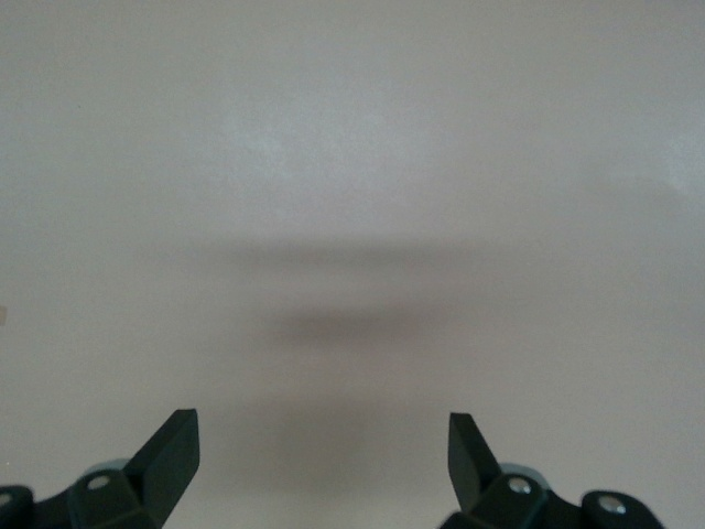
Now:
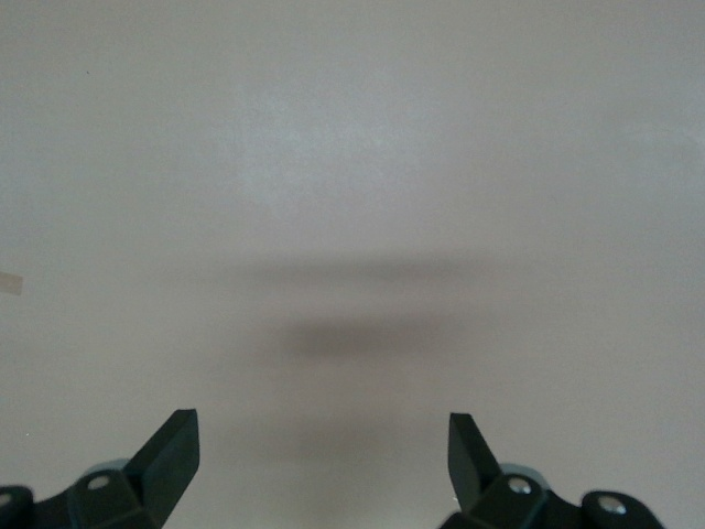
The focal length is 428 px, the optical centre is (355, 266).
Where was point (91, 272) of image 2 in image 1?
[78, 305]
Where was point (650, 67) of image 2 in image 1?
[635, 119]
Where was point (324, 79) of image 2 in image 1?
[318, 121]
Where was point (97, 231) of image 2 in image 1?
[85, 264]
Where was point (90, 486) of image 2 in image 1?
on the gripper
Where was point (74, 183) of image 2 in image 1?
[62, 216]
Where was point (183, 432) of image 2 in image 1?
on the gripper
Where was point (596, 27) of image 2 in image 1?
[585, 78]
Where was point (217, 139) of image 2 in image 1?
[209, 176]
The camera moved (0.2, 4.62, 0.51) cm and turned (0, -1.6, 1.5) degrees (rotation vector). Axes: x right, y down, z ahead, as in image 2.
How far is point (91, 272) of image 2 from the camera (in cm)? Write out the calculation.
Match in image 1: (78, 305)
Lens distortion: small
Corrected for the turn = (78, 305) rotated by (0, 1.6, -1.5) degrees = (96, 311)
Parallax in y = 311 - 272 = 39 px
Pixels from centre = 311 - 266 = 45 px
Depth = (focal length * move down - pixels from centre * move ahead) / parallax = (428 * 4.62 - 45 * 0.51) / 39 = (1977.36 - 22.95) / 39 = 1954.41 / 39 = 50.1 cm
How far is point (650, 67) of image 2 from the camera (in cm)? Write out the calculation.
Match in image 1: (635, 119)
Lens distortion: small
Corrected for the turn = (635, 119) rotated by (0, 1.6, -1.5) degrees = (648, 109)
Parallax in y = 109 - 67 = 42 px
Pixels from centre = 109 - 266 = -157 px
Depth = (focal length * move down - pixels from centre * move ahead) / parallax = (428 * 4.62 - (-157) * 0.51) / 42 = (1977.36 - (-80.07)) / 42 = 2057.43 / 42 = 49.0 cm
